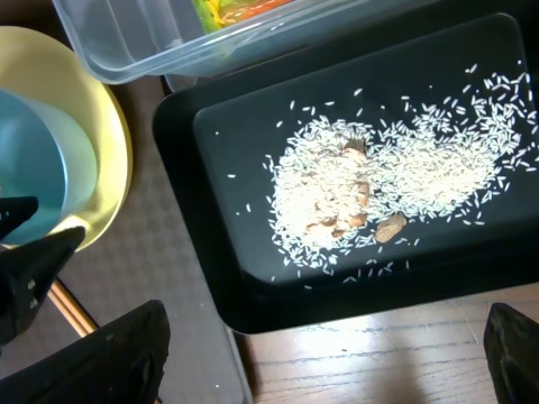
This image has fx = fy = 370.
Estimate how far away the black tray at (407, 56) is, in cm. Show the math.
Actual span ≈ 19.6 cm
Edges: (353, 34), (404, 305)
Apparent span = √((404 − 353)² + (305 − 34)²) = 276 px
Depth = focal length × actual span / apparent span = 370 × 19.6 / 276 = 26.3 cm
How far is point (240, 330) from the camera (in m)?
0.281
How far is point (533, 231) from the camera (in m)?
0.269
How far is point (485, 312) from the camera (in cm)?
28.9
